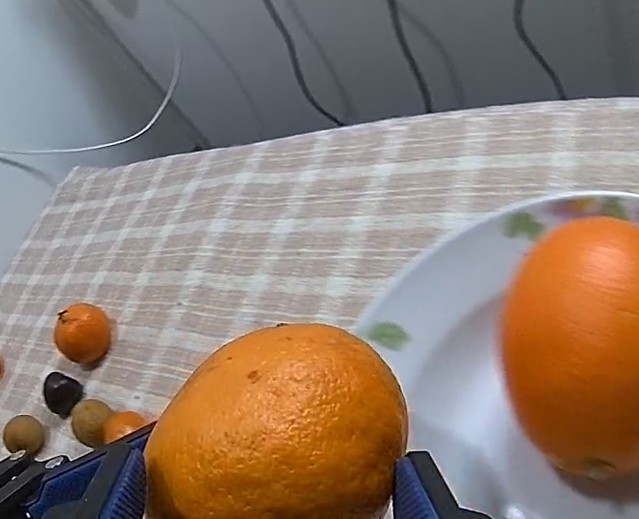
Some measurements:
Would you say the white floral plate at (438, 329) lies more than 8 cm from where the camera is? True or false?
true
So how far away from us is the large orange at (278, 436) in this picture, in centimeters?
10.8 cm
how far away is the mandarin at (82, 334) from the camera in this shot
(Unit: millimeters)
302 mm
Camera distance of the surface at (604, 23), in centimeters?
38.0 cm
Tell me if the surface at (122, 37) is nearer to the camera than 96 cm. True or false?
true
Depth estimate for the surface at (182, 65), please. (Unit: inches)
23.0 in
